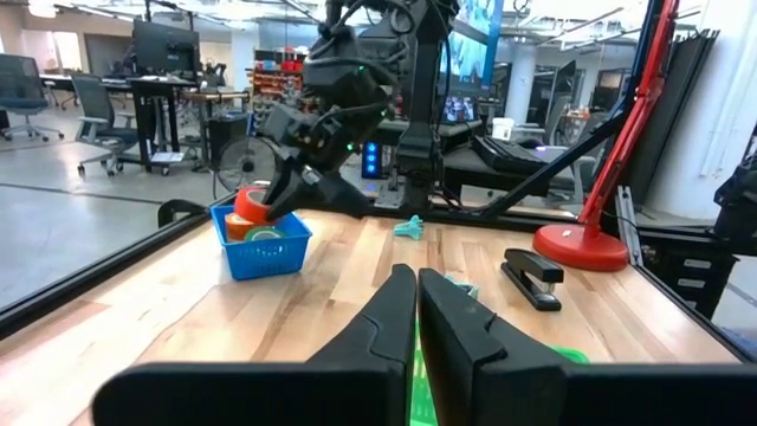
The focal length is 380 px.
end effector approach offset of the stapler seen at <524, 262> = 0.345m
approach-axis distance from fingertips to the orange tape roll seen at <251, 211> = 0.358m
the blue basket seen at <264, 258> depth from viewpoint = 0.454m
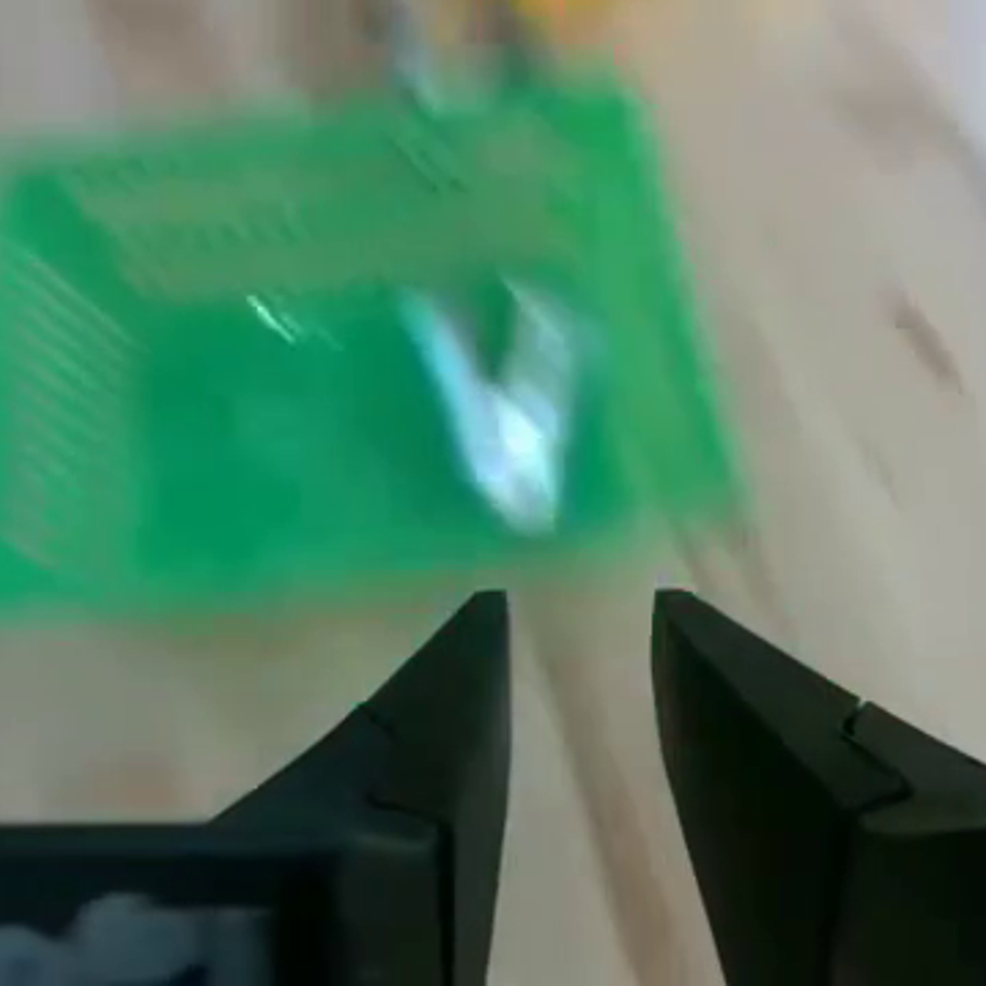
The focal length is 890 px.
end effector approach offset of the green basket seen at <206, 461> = 0.127m
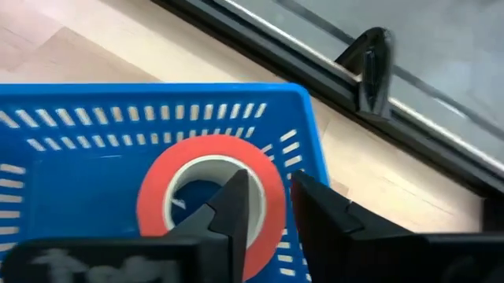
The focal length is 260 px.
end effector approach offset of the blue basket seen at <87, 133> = 0.030m
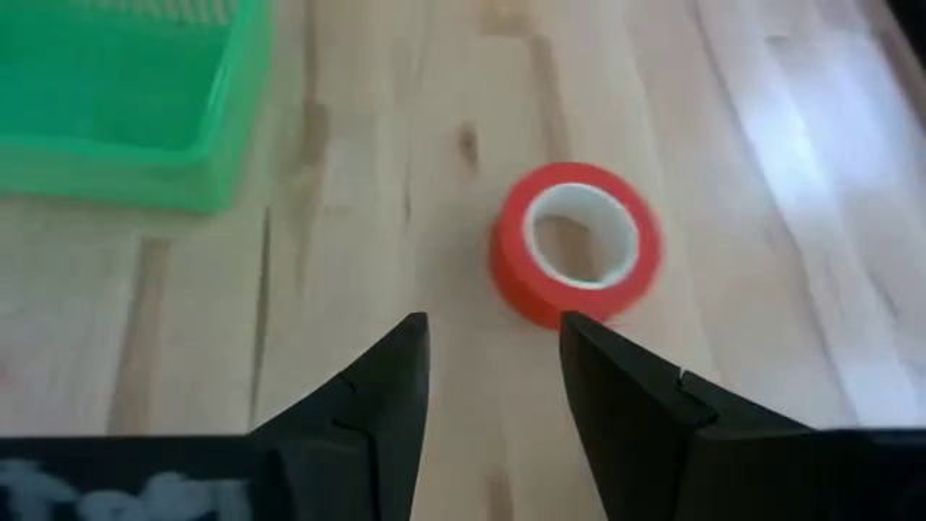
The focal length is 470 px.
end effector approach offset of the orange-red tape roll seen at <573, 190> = 0.086m
